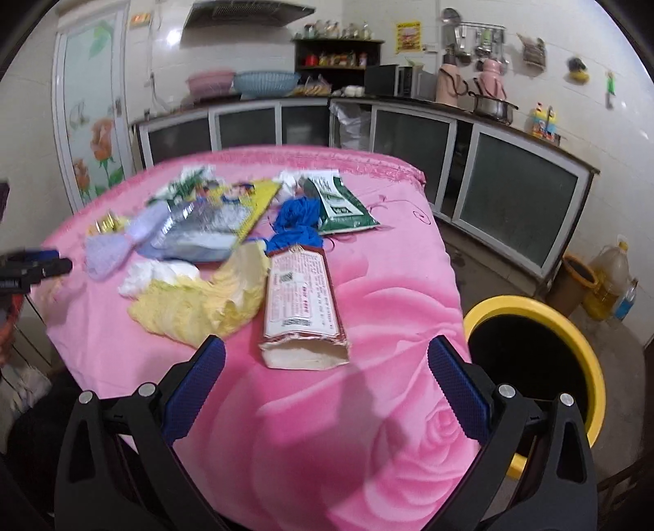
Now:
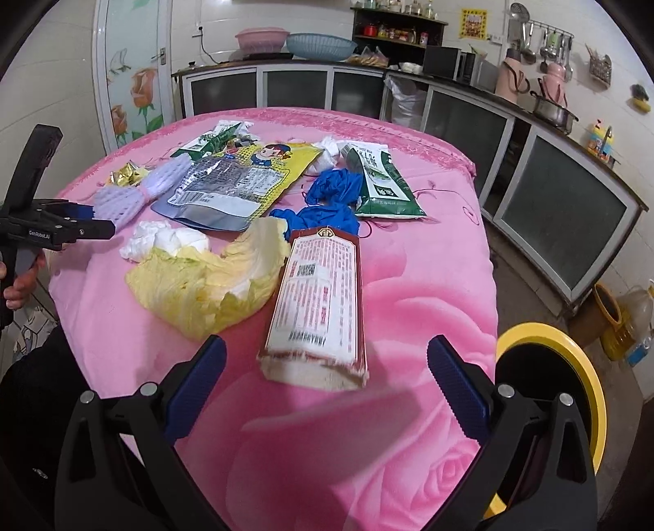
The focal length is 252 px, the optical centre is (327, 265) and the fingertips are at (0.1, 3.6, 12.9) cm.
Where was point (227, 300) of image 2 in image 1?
[228, 307]
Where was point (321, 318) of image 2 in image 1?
[305, 308]
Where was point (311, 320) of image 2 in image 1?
[297, 310]
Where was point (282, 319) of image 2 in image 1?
[273, 314]
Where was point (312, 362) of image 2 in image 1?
[304, 339]
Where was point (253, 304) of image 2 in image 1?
[248, 312]
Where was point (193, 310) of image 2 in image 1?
[199, 323]
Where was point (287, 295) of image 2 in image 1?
[274, 297]
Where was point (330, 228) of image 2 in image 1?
[299, 245]
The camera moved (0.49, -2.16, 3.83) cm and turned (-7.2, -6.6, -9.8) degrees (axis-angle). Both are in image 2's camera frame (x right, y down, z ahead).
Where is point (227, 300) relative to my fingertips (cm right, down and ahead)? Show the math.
Match in image 1: (228, 307)
Lens distortion: small
Without the rotation = (228, 307) rotated by (7.2, 6.6, 9.8) degrees = (258, 260)
Shift in y = 260 - 300 = -40 px
Pixels from centre = 260 - 265 = -5 px
Depth = (focal length * move down - pixels from centre * move ahead) / shift = (252 * (-2.16) - (-5) * 3.83) / (-40) = (-544.32 - (-19.15)) / (-40) = -525.17 / (-40) = 13.1 cm
Right of the camera: about -5.5 cm
Down from the camera: about 1.9 cm
Offset = (right, down, depth) - fingertips = (-5.5, 1.9, 13.1) - (0.1, 3.6, 12.9) = (-5.6, -1.7, 0.2) cm
Between the fingers? no
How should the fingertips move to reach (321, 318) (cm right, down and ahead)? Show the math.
Match in image 1: (305, 308)
Lens distortion: small
Without the rotation = (305, 308) rotated by (7.2, 6.6, 9.8) degrees = (330, 274)
Shift in y = 274 - 318 = -44 px
Pixels from centre = 274 - 265 = 9 px
Depth = (focal length * move down - pixels from centre * move ahead) / shift = (252 * (-2.16) - 9 * 3.83) / (-44) = (-544.32 - 34.47) / (-44) = -578.79 / (-44) = 13.2 cm
Right of the camera = (x - centre x) * depth / focal length = (321 - 327) * 13.2 / 252 = -0.3 cm
Down from the camera = (y - centre y) * depth / focal length = (318 - 265) * 13.2 / 252 = 2.8 cm
Offset = (right, down, depth) - fingertips = (-0.3, 2.8, 13.2) - (0.1, 3.6, 12.9) = (-0.4, -0.8, 0.3) cm
Between the fingers? yes
